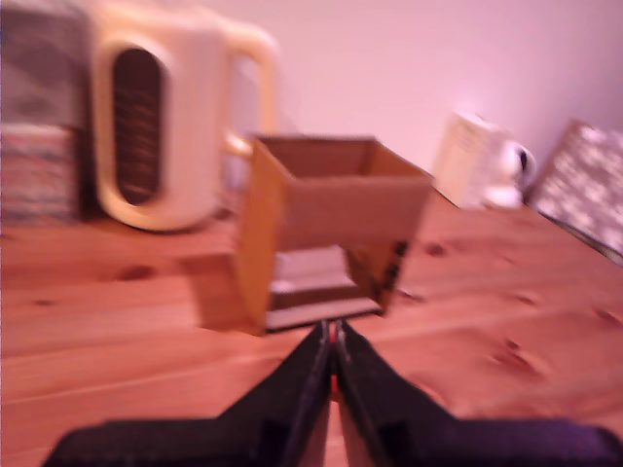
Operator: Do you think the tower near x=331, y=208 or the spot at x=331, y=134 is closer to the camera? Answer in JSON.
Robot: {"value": "tower near x=331, y=208"}
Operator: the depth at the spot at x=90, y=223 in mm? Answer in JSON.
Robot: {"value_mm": 568}
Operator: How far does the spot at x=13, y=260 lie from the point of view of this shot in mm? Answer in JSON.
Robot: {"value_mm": 483}
